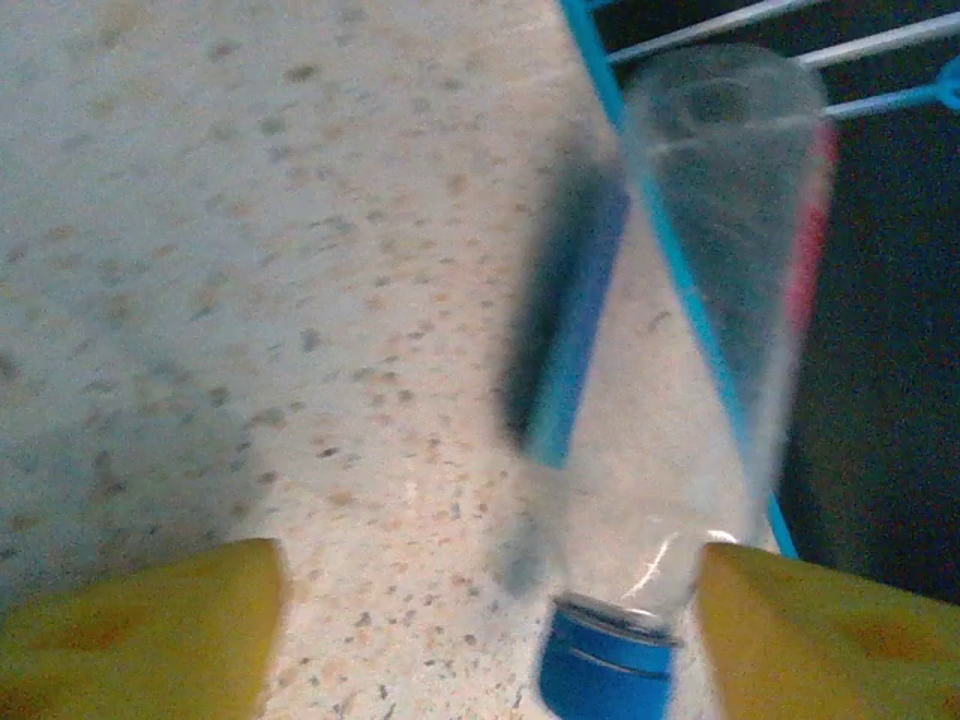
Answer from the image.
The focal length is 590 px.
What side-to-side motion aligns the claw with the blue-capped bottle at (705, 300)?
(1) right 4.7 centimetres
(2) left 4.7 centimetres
1
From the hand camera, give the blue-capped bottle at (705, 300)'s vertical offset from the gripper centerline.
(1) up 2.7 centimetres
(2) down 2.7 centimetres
1
